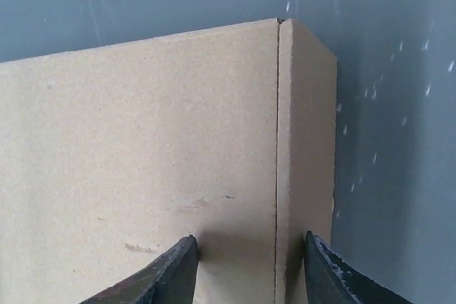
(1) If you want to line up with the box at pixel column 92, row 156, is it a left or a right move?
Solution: left
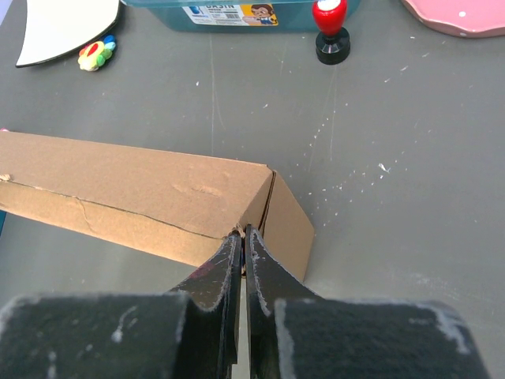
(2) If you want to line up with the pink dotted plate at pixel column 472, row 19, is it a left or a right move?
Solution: right
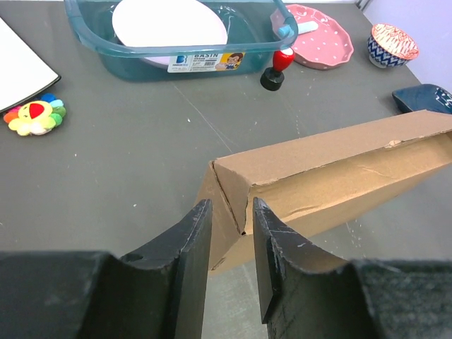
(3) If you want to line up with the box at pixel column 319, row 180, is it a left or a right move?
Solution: right
